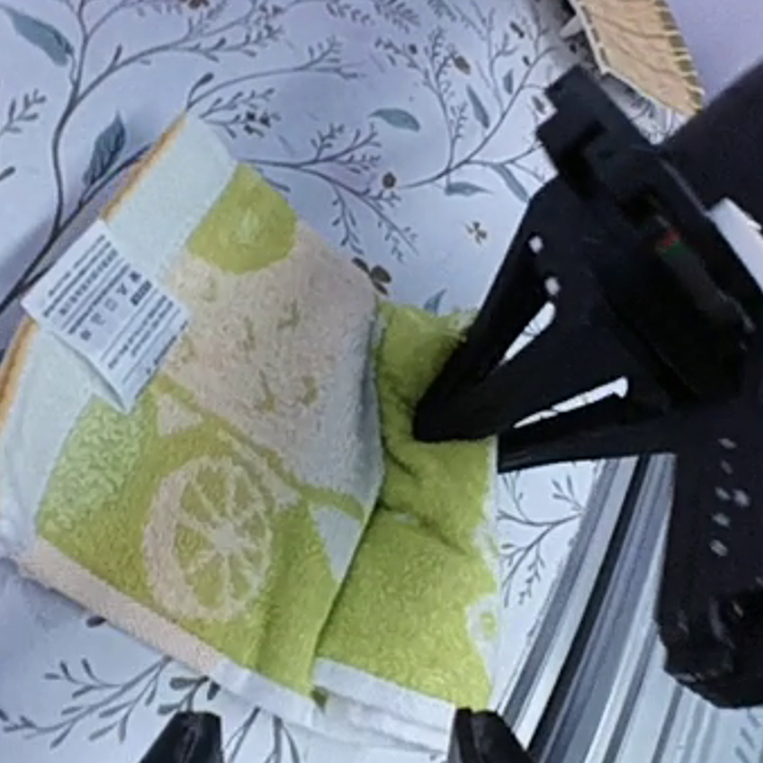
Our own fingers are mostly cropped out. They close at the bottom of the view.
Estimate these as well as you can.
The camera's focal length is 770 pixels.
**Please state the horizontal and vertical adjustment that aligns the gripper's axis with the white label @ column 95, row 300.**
5.5 cm to the left / 2.6 cm up.

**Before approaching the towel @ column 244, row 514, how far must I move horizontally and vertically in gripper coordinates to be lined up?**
2.2 cm to the left / 2.4 cm down.

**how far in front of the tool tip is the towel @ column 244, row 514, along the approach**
8.4 cm.

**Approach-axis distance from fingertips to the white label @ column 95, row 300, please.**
9.5 cm.

